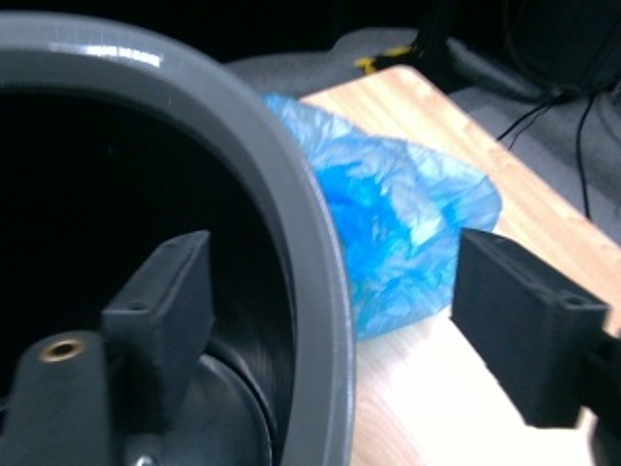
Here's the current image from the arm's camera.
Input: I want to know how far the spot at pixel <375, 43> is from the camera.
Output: 1.65 m
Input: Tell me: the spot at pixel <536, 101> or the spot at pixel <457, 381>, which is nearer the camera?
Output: The spot at pixel <457, 381>
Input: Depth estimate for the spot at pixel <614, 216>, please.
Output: 1.32 m
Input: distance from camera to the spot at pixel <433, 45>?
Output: 1.58 m
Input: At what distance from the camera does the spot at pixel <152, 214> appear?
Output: 0.20 m
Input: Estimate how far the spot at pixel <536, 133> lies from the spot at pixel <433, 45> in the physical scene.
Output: 0.49 m
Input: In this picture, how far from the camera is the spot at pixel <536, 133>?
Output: 1.53 m
